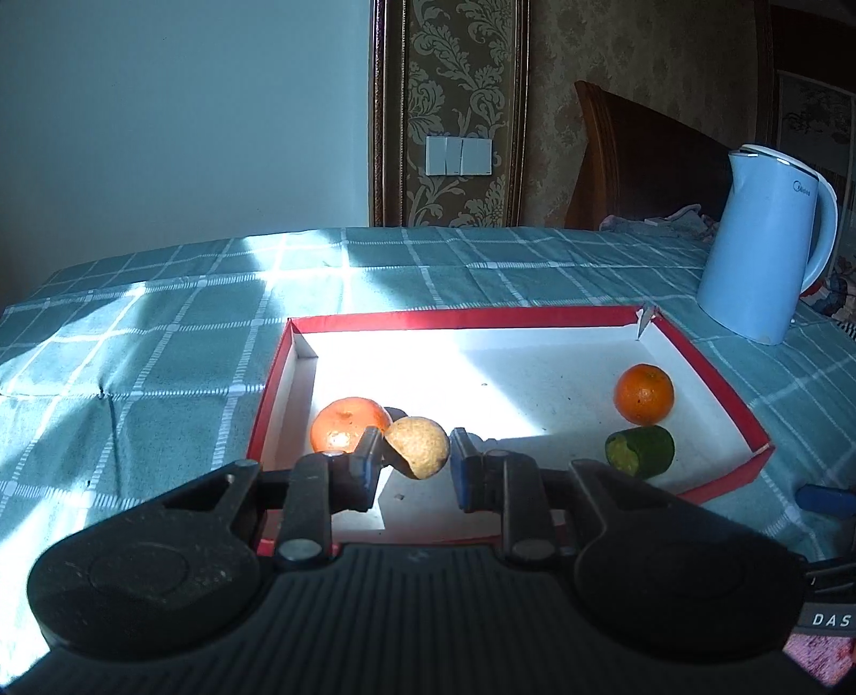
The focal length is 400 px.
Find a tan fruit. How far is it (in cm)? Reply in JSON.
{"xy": [420, 440], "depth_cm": 15.3}
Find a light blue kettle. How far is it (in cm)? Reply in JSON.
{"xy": [750, 259], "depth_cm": 34.1}
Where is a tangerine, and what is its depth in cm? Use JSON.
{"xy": [643, 396], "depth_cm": 23.1}
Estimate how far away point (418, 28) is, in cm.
64.2
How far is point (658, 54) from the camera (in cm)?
100.2
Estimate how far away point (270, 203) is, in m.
0.761
